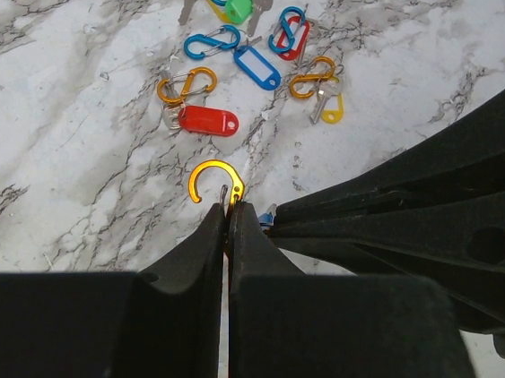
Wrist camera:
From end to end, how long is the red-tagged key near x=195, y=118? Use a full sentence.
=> Physically, the red-tagged key near x=195, y=118 is about 4.8cm in length.
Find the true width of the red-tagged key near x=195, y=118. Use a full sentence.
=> Side to side, the width of the red-tagged key near x=195, y=118 is about 2.1cm.
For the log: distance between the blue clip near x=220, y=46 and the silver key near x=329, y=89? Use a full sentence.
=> distance from the blue clip near x=220, y=46 to the silver key near x=329, y=89 is roughly 10.3cm
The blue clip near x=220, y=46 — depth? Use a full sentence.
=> The estimated depth of the blue clip near x=220, y=46 from the camera is 30.1cm.
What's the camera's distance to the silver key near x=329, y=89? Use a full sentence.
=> The photo places the silver key near x=329, y=89 at a depth of 31.2cm.
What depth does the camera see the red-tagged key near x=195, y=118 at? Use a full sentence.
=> The red-tagged key near x=195, y=118 sits 27.9cm from the camera.
